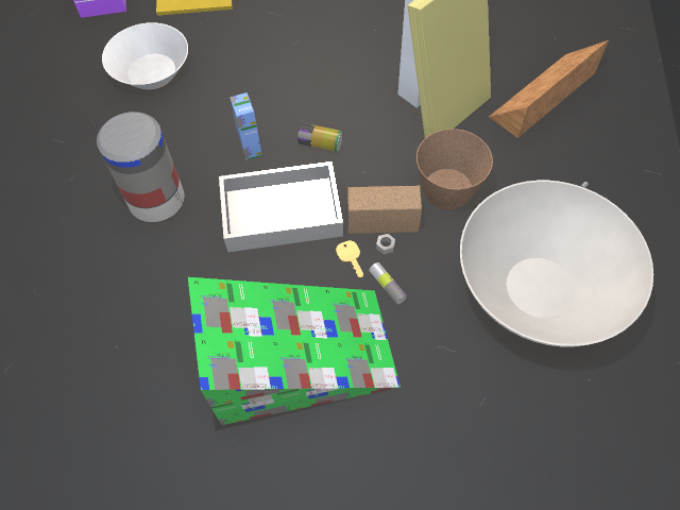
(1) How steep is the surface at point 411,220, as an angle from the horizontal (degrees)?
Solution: 90
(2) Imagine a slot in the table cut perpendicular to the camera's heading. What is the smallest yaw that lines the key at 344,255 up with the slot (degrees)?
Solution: 66
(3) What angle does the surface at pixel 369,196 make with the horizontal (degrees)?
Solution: 0
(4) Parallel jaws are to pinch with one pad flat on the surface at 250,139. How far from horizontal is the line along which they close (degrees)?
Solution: 0
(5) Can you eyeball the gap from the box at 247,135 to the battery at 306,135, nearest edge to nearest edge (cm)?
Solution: 4.6
